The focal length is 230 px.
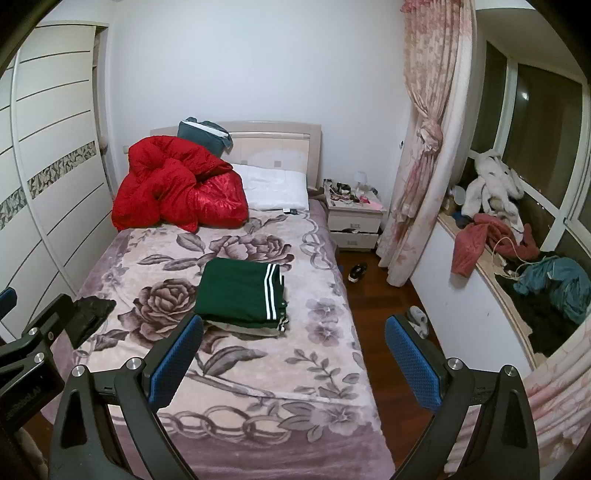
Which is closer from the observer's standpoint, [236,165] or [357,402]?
[357,402]

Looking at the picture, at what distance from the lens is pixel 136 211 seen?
50.16 inches

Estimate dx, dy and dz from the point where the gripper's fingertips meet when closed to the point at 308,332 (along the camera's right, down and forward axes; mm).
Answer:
(59, 332, 850)

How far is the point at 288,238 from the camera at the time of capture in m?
1.478

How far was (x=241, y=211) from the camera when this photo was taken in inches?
58.92

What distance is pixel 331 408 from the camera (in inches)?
28.15

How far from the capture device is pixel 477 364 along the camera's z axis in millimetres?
939

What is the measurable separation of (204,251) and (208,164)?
0.640 m

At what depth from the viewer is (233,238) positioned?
1.421 metres

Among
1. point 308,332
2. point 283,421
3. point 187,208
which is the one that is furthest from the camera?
point 187,208

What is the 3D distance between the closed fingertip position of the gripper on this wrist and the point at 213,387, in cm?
82.0

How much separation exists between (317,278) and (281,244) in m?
0.337

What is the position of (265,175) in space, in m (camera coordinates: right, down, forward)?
(-0.233, -0.576, 1.699)

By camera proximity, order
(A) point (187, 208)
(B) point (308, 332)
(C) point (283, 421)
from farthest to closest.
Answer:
1. (A) point (187, 208)
2. (B) point (308, 332)
3. (C) point (283, 421)

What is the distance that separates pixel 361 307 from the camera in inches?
64.68

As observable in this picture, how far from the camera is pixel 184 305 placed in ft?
3.361

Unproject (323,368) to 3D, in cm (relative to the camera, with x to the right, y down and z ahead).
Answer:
(11.3, 48.7, 85.0)

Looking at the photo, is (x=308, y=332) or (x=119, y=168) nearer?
(x=308, y=332)

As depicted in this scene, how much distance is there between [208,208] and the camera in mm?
1386

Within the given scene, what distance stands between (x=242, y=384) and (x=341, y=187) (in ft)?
5.380

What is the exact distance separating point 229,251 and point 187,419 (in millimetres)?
958

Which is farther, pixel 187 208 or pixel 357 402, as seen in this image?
pixel 187 208

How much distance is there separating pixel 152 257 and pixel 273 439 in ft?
3.944

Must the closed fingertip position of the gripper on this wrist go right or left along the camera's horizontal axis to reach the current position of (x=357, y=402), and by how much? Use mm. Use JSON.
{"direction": "right", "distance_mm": 244}

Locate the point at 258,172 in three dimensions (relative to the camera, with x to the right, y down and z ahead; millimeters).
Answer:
(-284, -596, 1689)

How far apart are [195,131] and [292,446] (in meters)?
1.956

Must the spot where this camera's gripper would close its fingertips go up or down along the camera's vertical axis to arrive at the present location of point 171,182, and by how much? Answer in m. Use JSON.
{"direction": "up", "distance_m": 0.476}
